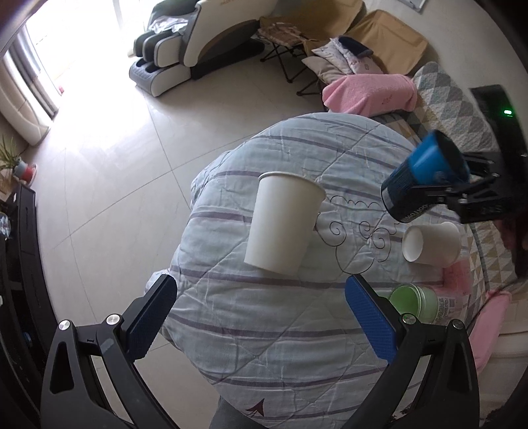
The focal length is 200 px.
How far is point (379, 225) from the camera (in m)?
0.251
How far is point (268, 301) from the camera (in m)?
0.207
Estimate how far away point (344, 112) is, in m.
0.727
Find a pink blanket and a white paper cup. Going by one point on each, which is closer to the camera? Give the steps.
Pink blanket: pixel (369, 96), depth ~ 60.7 cm
White paper cup: pixel (288, 201), depth ~ 17.6 cm
Depths: 17.6 < 60.7
Closer to the camera: white paper cup
